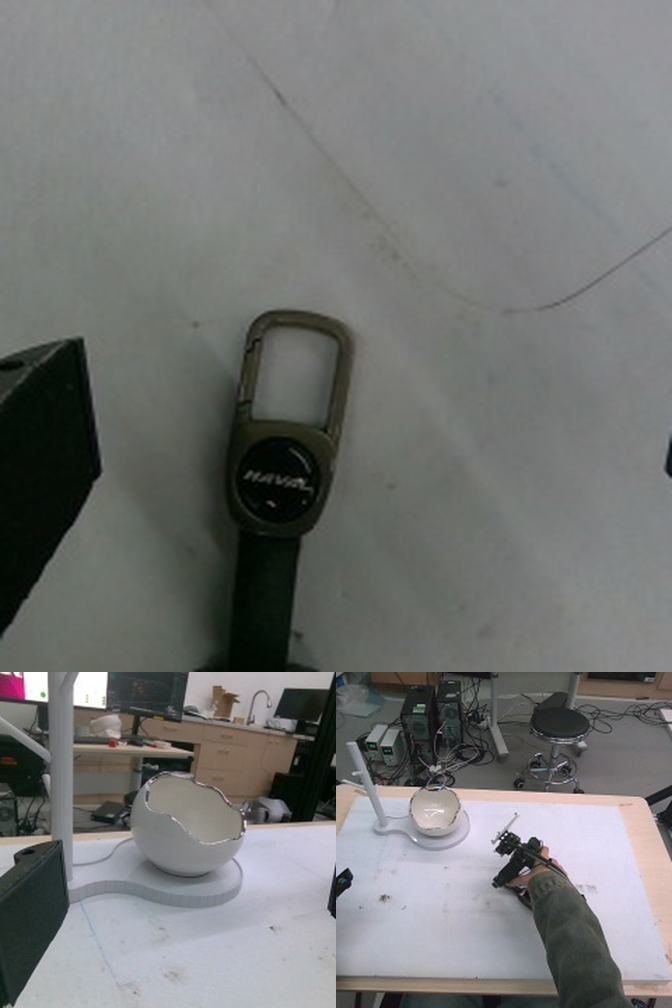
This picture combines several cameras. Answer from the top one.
[INFO] Euclidean distance the spot at (544, 547) to the dark metal keychain at pixel (284, 469): 56 millimetres.
[INFO] the dark metal keychain at pixel (284, 469) depth from viewpoint: 114 millimetres.
[INFO] the spot at (71, 199) camera depth: 122 millimetres.
[INFO] estimated 3D distance, the spot at (71, 199) to the spot at (339, 502): 82 millimetres.
[INFO] the spot at (654, 244) camera range: 130 millimetres.
[INFO] depth of the spot at (339, 502): 122 millimetres.
[INFO] camera depth of the spot at (329, 275): 125 millimetres.
[INFO] depth of the spot at (339, 233): 125 millimetres.
